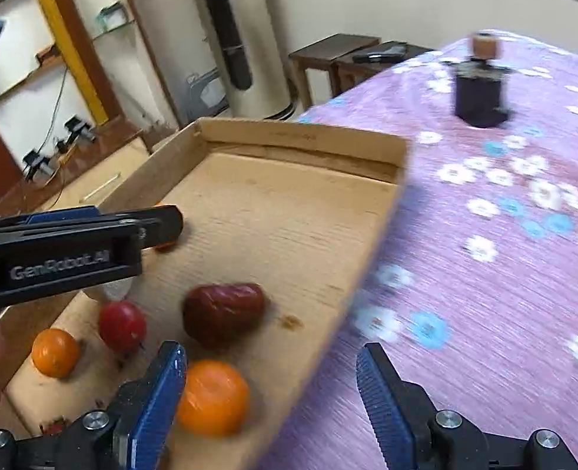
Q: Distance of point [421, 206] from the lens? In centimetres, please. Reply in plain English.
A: The range from the camera to point [421, 206] is 25.8 cm.
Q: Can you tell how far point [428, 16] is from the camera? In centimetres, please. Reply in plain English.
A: From the lens, point [428, 16] is about 119.0 cm away.
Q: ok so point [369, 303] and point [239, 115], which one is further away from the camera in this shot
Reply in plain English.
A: Measured from the camera, the farther of point [369, 303] and point [239, 115] is point [239, 115].
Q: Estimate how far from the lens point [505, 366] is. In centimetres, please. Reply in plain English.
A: Along the camera's viewing axis, point [505, 366] is 16.1 cm out.
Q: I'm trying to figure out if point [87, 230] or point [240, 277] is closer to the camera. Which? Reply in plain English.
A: Looking at point [87, 230] and point [240, 277], what sits nearer the lens is point [87, 230].
